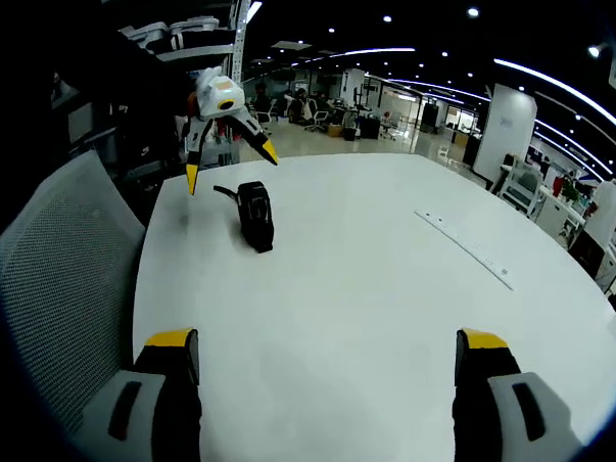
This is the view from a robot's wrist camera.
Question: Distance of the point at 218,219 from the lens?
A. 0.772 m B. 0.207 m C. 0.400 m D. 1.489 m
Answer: C

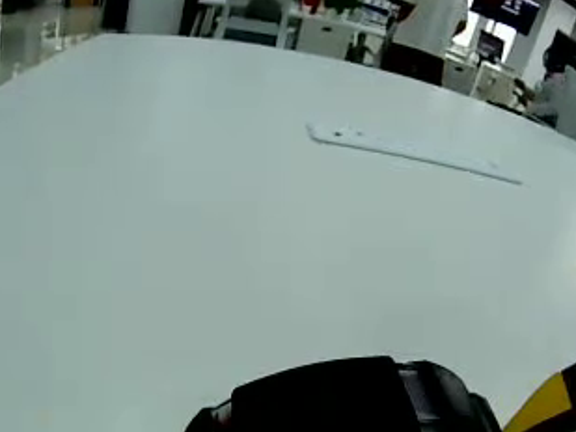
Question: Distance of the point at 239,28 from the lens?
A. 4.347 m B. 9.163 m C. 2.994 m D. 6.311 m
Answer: C

